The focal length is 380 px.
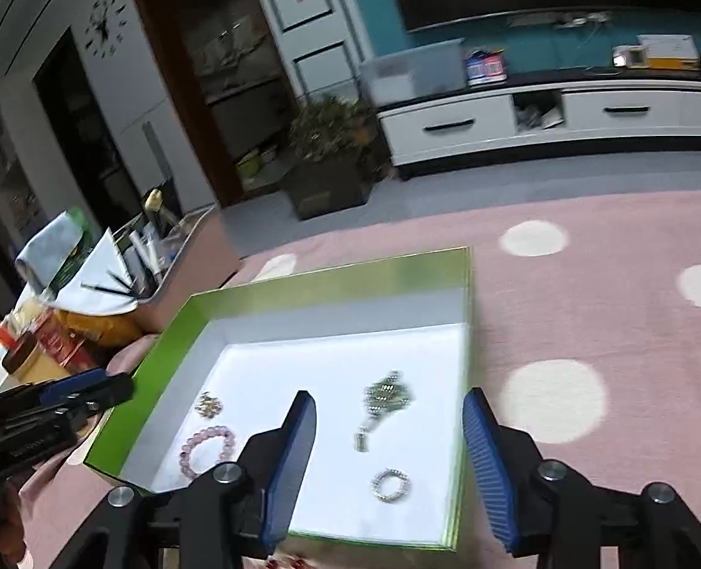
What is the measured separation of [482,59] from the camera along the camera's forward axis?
1429 millimetres

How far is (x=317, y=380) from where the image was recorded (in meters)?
0.314

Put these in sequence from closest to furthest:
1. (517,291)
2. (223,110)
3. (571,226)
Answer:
1. (517,291)
2. (571,226)
3. (223,110)

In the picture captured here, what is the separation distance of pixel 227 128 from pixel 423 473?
3.250 meters

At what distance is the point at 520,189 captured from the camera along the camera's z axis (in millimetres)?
1398

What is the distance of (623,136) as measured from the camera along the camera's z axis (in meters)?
1.304

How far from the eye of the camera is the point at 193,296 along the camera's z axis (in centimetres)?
36.8

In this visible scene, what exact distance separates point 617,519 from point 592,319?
0.240 m

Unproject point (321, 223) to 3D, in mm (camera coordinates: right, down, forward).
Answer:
(-139, -288, 1782)

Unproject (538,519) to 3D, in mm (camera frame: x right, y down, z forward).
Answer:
(37, 47, 59)

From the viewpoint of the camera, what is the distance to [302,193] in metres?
1.811

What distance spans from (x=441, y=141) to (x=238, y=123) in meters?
2.137

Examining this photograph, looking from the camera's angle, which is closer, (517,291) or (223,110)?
(517,291)

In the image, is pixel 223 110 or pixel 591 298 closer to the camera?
pixel 591 298

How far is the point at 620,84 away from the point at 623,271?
152.4 cm

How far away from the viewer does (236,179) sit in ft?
9.227

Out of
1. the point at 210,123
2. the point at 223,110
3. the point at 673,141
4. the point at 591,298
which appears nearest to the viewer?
the point at 591,298

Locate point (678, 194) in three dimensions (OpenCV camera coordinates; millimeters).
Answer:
(384, -115, 320)

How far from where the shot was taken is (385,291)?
11.96 inches

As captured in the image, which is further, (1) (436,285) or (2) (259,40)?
(2) (259,40)

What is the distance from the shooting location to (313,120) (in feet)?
5.995

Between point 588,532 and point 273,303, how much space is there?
31.6 centimetres

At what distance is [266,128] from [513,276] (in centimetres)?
356.4
